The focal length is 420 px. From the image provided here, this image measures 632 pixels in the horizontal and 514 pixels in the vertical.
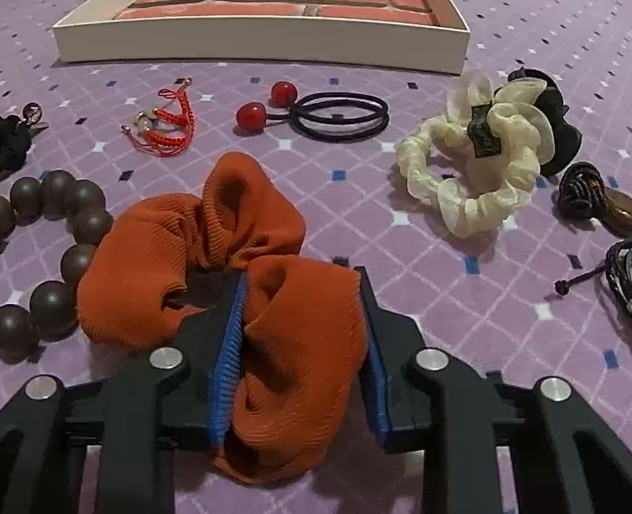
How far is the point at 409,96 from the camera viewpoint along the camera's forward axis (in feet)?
0.826

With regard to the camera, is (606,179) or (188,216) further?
(606,179)

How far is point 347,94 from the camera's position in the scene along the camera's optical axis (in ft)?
0.774

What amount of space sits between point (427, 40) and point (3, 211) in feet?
0.918

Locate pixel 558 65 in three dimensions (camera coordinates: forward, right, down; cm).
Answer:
(29.1, 21.7, -15.5)

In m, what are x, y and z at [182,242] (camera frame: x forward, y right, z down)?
(0.123, -0.041, -0.004)

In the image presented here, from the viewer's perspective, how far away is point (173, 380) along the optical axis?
76mm

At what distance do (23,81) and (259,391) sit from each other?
33.7 centimetres

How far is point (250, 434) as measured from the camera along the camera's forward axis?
0.294 feet

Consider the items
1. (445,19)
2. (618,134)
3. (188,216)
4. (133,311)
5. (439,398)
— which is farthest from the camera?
(445,19)

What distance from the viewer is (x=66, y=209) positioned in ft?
0.544

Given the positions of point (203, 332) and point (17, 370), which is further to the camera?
point (17, 370)

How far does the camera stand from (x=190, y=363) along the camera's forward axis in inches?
3.18

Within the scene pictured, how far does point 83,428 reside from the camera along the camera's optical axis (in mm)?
66

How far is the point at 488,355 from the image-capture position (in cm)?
13.6

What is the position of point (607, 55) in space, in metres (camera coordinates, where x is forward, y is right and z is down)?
(0.314, 0.307, -0.187)

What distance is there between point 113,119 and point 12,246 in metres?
0.107

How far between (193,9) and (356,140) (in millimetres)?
268

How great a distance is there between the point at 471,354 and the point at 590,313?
0.059 m

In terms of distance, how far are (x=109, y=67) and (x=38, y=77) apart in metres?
0.072

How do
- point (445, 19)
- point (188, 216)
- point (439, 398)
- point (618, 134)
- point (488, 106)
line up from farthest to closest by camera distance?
point (445, 19)
point (618, 134)
point (488, 106)
point (188, 216)
point (439, 398)

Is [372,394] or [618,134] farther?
[618,134]

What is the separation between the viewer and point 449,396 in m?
0.073
